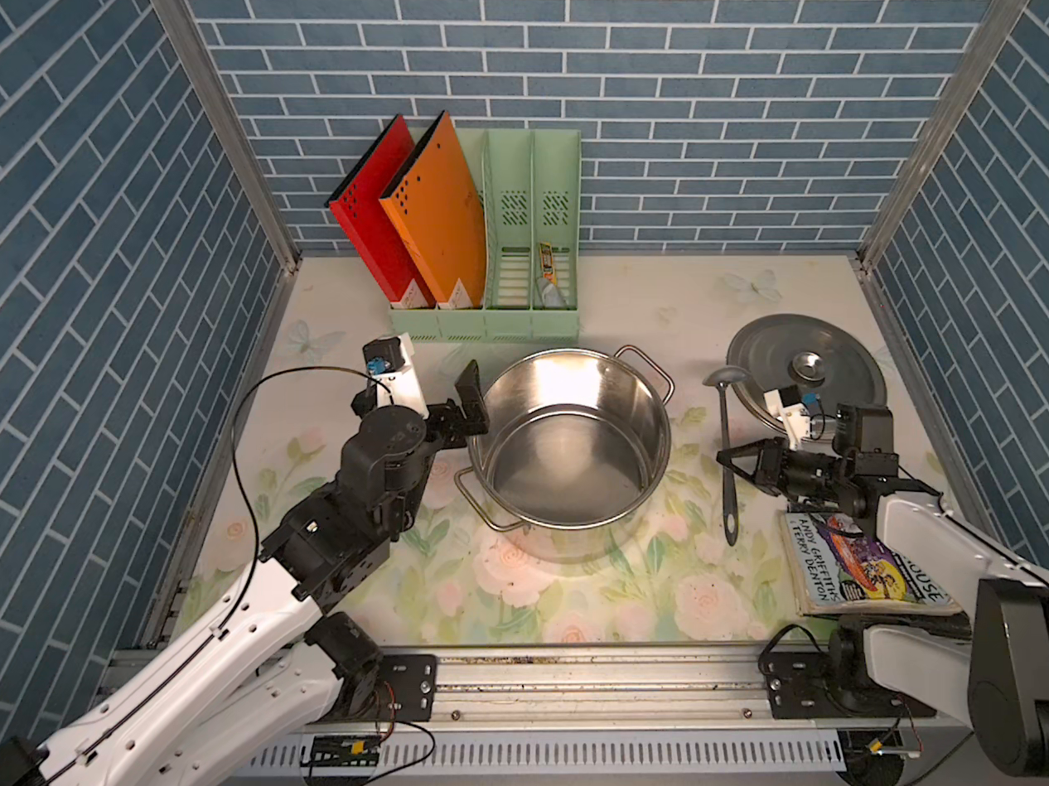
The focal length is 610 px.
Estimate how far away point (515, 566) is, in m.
0.849
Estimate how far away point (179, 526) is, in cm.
91.6
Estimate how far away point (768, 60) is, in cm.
95.4
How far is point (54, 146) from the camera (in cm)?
67.7
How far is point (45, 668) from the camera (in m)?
0.665
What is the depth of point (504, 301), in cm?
114.6
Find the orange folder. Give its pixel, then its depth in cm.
(435, 204), 90.9 cm
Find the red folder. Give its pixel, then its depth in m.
(357, 200), 0.906 m
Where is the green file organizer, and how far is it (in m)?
(530, 183), 1.106 m
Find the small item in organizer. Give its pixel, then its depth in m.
(552, 293), 1.147 m
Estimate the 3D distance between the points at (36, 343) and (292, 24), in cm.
55.0
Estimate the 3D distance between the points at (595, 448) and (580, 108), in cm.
55.6
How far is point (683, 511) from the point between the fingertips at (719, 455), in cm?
10.9
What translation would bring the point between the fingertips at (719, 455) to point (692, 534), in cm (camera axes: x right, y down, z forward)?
-3.5, 11.6, 1.4
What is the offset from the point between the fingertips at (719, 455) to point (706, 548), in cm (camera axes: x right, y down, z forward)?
-1.7, 13.3, 0.6
